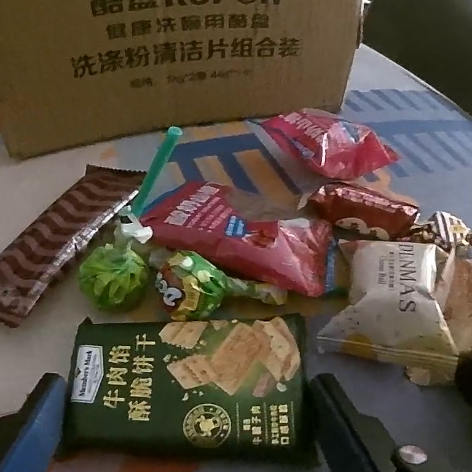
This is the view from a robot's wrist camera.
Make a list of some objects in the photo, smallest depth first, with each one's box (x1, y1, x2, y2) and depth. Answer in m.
1. green lollipop: [78, 244, 149, 312], 0.130 m
2. brown wrapped candy: [307, 183, 419, 240], 0.150 m
3. red wrapped candy: [261, 109, 399, 180], 0.167 m

